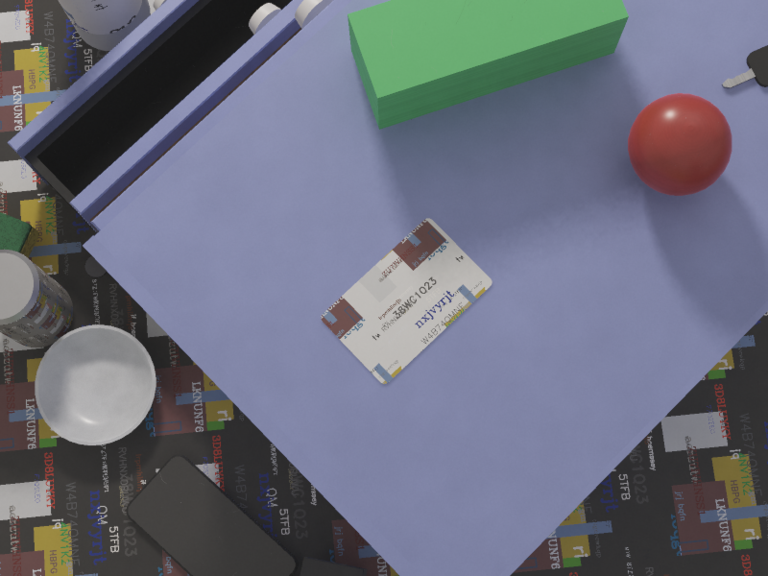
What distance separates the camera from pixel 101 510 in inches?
46.02

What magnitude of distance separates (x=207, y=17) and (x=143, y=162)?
349 millimetres

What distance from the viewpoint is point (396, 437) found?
0.712 metres

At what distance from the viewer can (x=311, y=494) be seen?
116.9cm

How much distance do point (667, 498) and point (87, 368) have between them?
54.5 cm

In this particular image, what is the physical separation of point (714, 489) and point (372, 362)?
0.557 metres

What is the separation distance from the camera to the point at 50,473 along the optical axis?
3.861 feet

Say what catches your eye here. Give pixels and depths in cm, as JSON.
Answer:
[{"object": "bowl", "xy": [95, 385], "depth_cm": 118.9}, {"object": "ball", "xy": [680, 144], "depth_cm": 68.8}]

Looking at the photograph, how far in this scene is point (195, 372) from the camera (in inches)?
47.03

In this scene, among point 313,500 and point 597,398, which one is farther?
point 313,500

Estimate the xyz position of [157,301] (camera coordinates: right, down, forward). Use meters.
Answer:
(-0.128, 0.008, 0.730)

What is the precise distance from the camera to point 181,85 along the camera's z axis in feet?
4.079

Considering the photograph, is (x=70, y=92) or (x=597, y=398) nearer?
(x=597, y=398)

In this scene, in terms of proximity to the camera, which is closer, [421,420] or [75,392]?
[421,420]

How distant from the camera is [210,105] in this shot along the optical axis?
902 millimetres

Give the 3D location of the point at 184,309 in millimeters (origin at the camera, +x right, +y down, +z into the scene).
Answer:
(-113, 12, 729)

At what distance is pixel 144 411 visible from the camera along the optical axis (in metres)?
1.164

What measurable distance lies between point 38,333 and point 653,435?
56.3cm
